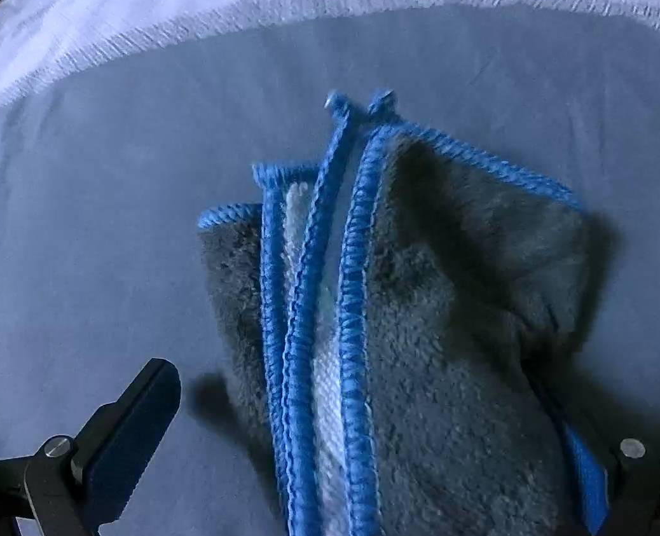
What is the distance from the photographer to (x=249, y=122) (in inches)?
6.17

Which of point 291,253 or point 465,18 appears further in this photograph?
point 465,18

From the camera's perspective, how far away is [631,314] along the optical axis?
0.11m

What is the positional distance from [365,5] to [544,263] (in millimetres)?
161

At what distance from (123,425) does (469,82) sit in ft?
0.57

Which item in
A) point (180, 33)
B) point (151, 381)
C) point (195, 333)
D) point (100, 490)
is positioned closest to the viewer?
point (100, 490)

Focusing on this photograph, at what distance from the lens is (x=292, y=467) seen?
0.08 metres

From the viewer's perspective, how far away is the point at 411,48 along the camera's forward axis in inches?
6.25

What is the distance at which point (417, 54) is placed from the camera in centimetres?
15.7

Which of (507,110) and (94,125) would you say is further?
(94,125)

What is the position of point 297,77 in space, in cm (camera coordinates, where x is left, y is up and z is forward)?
(1.5, 8.5, 16.2)

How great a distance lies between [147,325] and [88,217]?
0.216ft

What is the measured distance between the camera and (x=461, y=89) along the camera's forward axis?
0.484 feet

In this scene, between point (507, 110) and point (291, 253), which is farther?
point (507, 110)

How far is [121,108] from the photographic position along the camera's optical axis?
0.17 meters

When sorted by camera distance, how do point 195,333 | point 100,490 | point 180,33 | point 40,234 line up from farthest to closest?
1. point 180,33
2. point 40,234
3. point 195,333
4. point 100,490

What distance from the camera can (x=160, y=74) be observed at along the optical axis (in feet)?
0.58

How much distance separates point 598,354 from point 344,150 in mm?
108

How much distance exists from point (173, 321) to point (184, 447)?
0.04 metres

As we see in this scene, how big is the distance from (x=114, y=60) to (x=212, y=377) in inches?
8.00

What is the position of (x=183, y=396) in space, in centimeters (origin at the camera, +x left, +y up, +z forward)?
(5.1, -4.5, 12.5)

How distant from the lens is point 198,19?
0.19 meters

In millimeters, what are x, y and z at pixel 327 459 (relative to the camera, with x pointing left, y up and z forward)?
(1, -44, 83)
